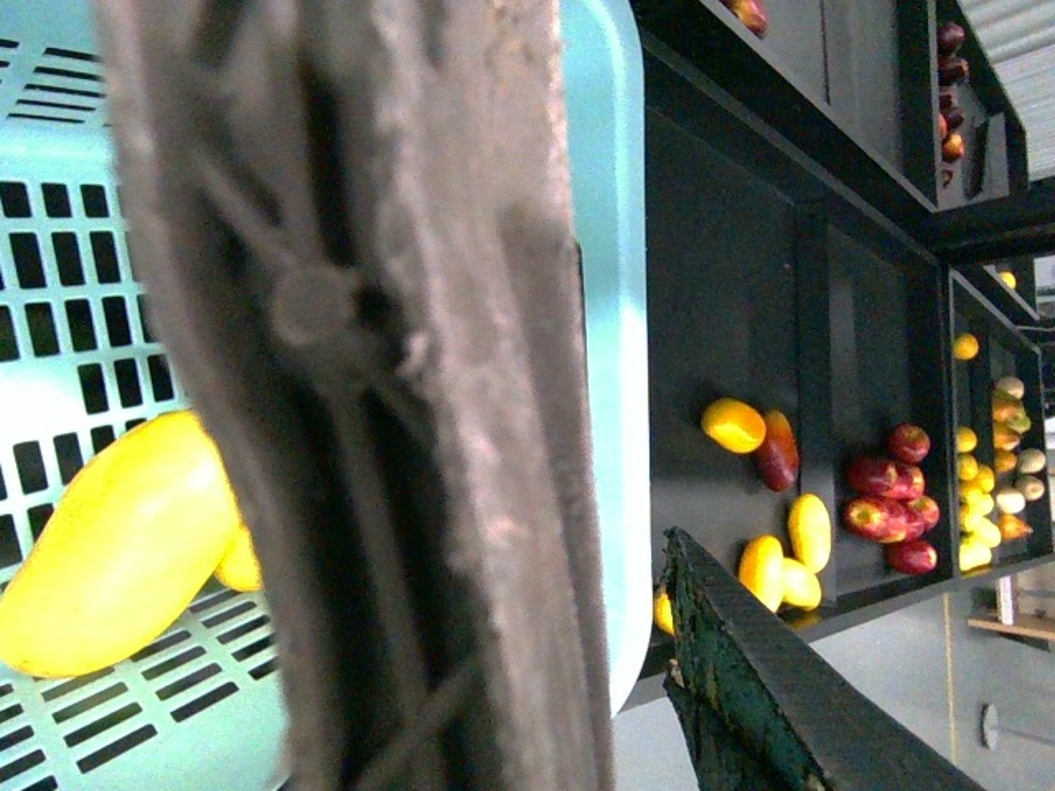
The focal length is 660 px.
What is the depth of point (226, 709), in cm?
23.3
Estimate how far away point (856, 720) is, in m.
0.063
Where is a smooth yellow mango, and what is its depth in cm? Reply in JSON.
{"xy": [117, 552], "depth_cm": 23.1}
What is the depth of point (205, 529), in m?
0.250
